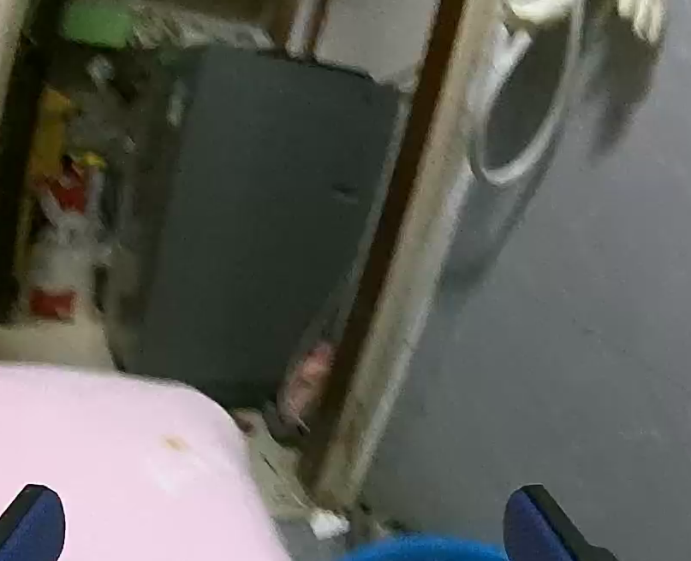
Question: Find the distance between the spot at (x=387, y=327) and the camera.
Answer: 36.4 in

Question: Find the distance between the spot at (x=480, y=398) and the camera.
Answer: 34.7 in

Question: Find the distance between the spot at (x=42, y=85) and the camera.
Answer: 47.9 in

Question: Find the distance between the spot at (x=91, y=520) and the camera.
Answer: 7.9 in

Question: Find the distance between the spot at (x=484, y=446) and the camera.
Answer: 33.6 in

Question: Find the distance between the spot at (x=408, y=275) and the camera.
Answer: 35.5 in

